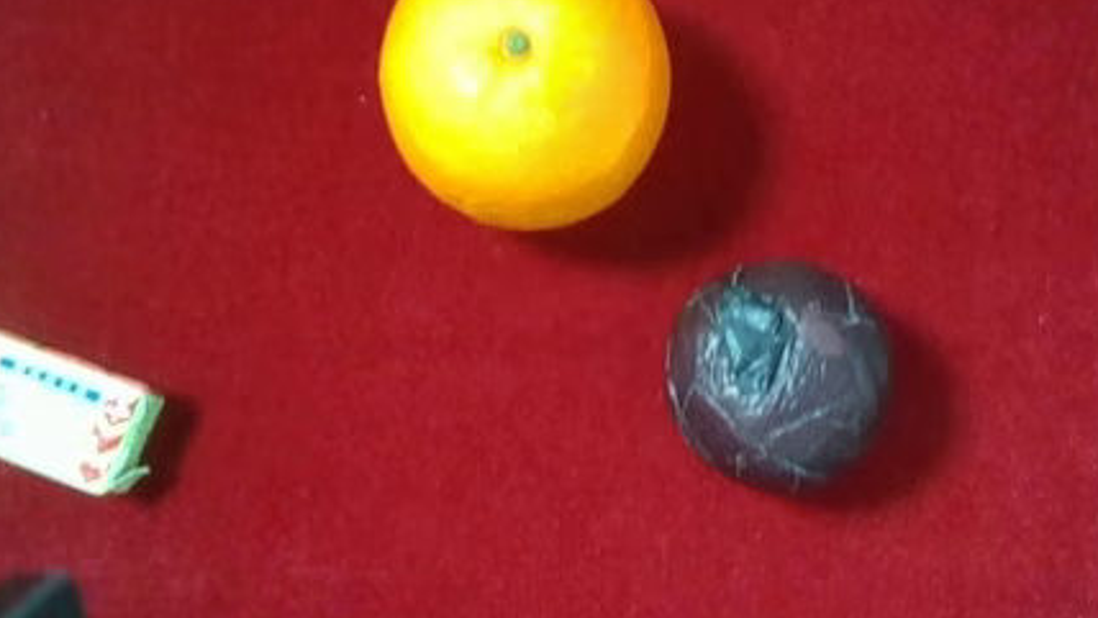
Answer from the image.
Q1. How about the dark brown ball, does it exceed 23 mm across?
A1. Yep

Q2. Let me know the depth of the dark brown ball.
A2. Roughly 378 mm

Q3. How far off is the orange seen at x=524, y=55 from the dark brown ball seen at x=776, y=360?
A3. Roughly 95 mm

